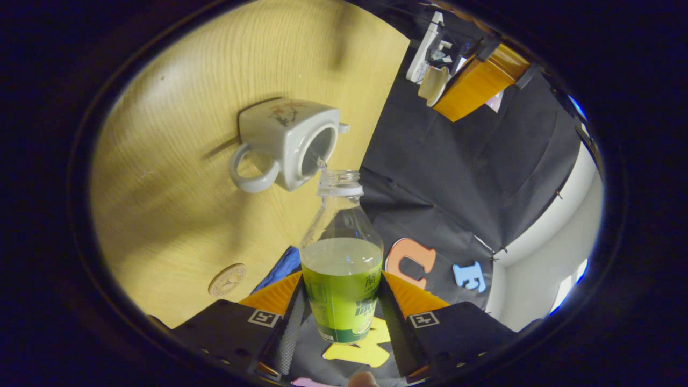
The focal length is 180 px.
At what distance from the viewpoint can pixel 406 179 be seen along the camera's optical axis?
1073mm

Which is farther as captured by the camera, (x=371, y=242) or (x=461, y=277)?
(x=461, y=277)

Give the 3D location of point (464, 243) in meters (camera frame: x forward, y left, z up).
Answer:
(1.011, -0.881, -0.382)

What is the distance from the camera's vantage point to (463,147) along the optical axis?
778 millimetres

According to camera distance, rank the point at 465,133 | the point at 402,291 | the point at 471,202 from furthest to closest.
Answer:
1. the point at 471,202
2. the point at 465,133
3. the point at 402,291

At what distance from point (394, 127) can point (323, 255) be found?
97.5cm

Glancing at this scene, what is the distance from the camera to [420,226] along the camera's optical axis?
95.2 cm

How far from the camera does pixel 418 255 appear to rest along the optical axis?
0.839m

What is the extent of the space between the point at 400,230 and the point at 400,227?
23 millimetres

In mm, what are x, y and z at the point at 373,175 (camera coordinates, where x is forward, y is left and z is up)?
(1113, -181, 167)

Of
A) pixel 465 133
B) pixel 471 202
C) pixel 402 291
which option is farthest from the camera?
pixel 471 202

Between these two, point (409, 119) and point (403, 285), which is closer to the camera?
point (403, 285)

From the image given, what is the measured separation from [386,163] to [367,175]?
0.510ft

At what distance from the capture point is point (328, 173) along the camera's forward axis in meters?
0.116

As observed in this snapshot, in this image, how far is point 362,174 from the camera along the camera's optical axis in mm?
1090

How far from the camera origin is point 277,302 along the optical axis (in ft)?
0.264

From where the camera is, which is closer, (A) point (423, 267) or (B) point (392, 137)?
(A) point (423, 267)

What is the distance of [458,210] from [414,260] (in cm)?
55.9

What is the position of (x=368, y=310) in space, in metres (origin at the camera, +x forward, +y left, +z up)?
(0.107, -0.018, -0.101)

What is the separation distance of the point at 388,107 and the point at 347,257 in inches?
38.49

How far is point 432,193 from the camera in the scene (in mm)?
1045

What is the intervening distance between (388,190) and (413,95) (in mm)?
704

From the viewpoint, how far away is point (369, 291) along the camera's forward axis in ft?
0.340
